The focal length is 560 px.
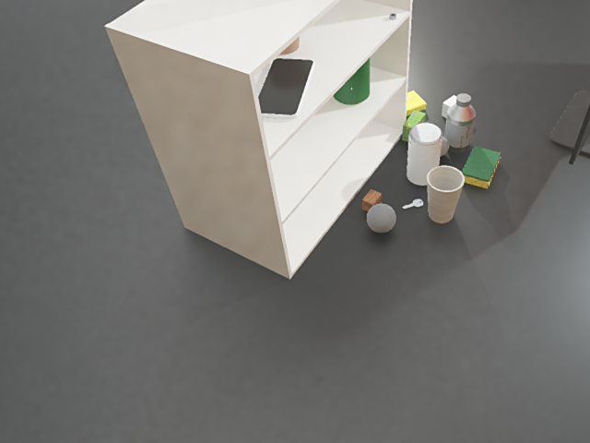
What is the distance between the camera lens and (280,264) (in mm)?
1030

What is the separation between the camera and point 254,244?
40.67 inches

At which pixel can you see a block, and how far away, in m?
(371, 199), 1.119 m

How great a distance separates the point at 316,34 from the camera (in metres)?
1.035

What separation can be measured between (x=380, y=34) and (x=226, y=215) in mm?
435

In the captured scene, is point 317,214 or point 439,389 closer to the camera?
point 439,389

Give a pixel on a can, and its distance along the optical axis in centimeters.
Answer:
[423,151], 109.4 centimeters

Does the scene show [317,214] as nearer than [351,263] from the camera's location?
No

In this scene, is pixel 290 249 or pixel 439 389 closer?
pixel 439 389

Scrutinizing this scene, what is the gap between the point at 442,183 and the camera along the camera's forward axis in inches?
42.76

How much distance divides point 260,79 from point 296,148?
155 mm

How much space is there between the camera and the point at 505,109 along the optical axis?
1.305m

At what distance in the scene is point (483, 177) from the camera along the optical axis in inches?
44.55

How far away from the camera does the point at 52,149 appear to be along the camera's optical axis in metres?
1.377

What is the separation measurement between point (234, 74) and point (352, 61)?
311mm

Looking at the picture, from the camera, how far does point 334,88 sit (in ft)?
3.022

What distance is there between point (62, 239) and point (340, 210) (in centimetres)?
57.7

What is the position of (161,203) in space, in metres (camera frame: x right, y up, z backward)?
(-0.285, 0.039, -1.218)

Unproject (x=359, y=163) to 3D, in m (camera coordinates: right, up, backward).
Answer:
(0.142, 0.127, -1.223)
